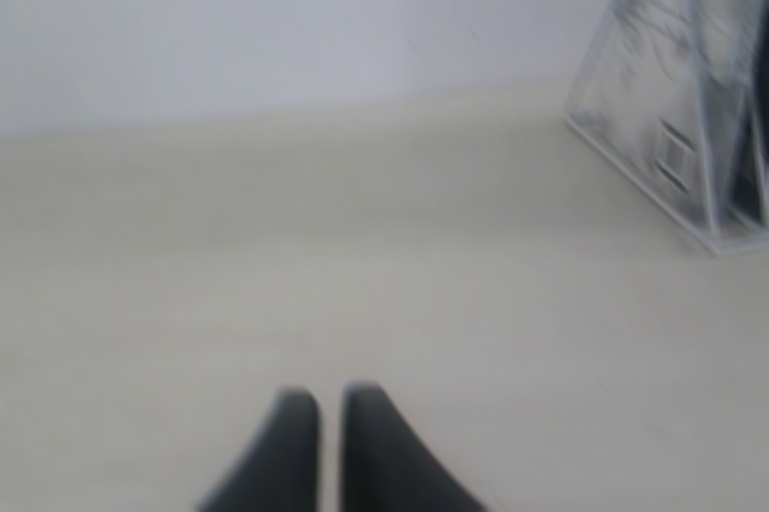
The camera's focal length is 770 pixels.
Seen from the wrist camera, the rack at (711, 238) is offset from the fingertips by nine inches to the right.
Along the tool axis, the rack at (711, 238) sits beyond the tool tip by thirteen inches.
